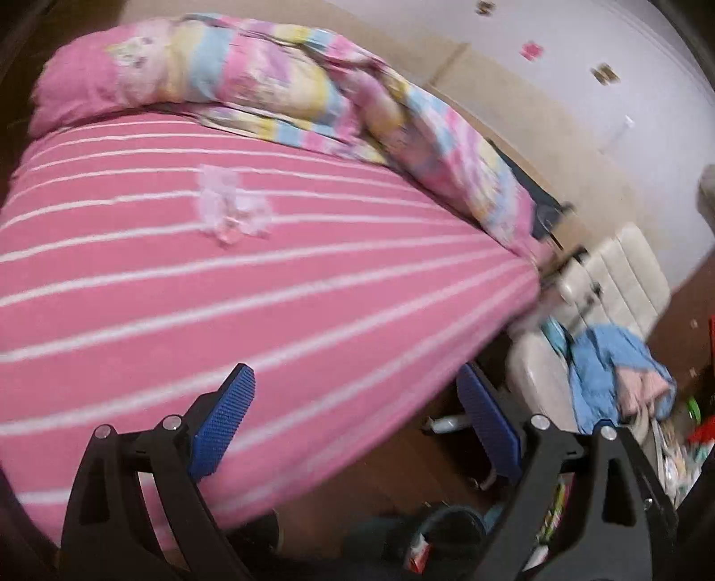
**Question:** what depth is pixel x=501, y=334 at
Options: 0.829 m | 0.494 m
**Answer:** 0.829 m

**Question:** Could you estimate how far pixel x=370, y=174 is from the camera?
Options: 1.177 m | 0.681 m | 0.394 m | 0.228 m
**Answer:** 0.681 m

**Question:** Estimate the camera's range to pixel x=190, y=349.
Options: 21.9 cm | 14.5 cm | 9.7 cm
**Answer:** 21.9 cm

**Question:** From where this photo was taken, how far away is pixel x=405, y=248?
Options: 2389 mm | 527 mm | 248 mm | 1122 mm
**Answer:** 527 mm

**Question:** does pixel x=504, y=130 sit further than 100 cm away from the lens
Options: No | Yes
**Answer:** Yes

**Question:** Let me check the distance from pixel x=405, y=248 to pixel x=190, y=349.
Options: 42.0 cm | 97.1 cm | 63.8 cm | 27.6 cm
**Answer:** 42.0 cm

